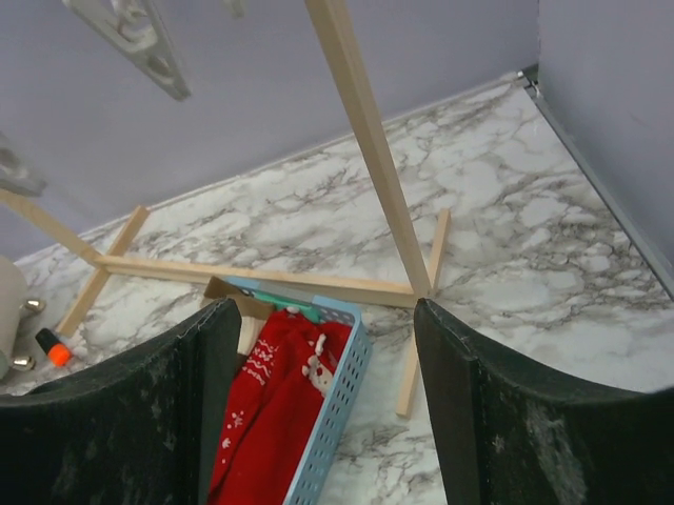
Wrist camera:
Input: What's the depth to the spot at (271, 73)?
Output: 646 millimeters
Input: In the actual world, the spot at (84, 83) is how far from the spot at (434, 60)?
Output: 547 millimeters
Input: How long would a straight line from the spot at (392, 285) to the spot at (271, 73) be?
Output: 398 millimeters
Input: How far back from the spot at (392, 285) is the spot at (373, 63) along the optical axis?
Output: 169 millimeters
